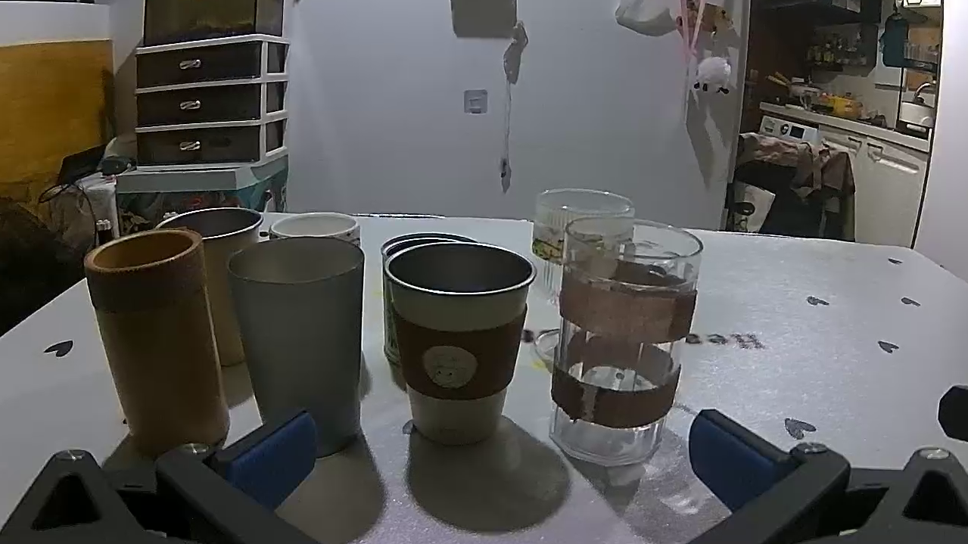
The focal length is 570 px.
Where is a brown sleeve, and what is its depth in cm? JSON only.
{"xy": [458, 340], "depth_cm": 29.4}
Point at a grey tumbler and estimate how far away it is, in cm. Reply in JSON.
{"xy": [298, 335], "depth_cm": 27.3}
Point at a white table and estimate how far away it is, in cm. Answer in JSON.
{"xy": [845, 304], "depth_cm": 57.1}
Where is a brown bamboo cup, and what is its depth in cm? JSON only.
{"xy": [153, 340], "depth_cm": 25.8}
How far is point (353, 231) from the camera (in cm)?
38.0
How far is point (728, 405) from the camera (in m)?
0.380
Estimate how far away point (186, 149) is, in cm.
110.0
